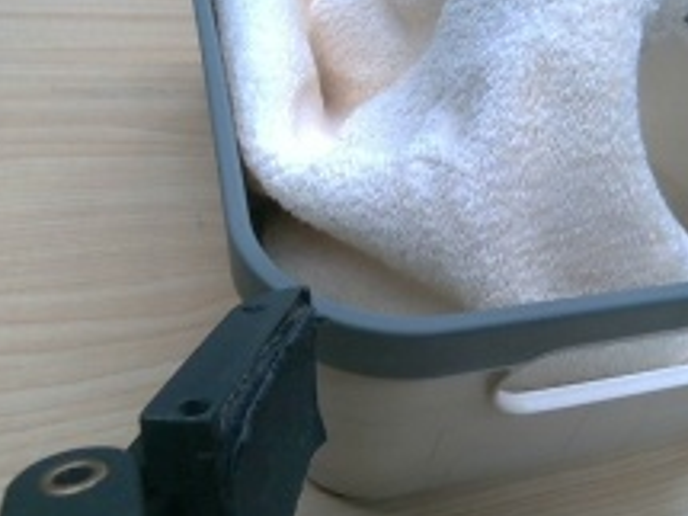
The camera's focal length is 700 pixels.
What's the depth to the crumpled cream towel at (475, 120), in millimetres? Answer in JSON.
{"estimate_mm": 159}
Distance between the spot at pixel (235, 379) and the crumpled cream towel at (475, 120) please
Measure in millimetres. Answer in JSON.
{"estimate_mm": 102}
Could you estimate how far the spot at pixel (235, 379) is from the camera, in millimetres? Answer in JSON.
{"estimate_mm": 77}
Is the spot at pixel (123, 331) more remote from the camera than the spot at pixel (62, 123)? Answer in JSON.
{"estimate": false}
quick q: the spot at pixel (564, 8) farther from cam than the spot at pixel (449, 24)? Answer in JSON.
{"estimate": false}
